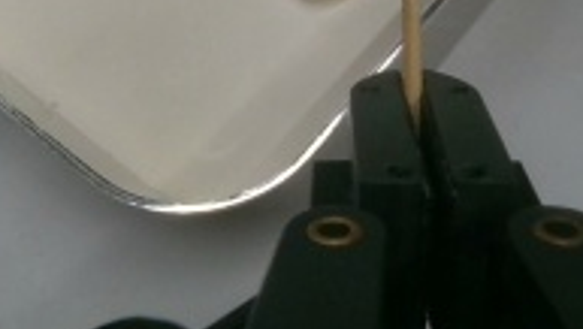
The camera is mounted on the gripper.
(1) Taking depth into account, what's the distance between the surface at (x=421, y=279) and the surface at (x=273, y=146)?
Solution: The distance is about 0.080 m.
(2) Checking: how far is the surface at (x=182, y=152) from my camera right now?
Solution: The camera is 0.155 m from the surface at (x=182, y=152).
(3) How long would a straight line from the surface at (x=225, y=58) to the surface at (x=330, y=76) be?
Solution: Straight line: 0.027 m.
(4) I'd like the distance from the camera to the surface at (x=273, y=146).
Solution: It's roughly 0.154 m from the lens.
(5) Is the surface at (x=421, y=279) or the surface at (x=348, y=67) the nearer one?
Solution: The surface at (x=421, y=279) is nearer the lens.
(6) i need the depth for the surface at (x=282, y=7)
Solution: The depth is 0.171 m.
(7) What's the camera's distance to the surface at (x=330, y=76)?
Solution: That's 0.161 m.
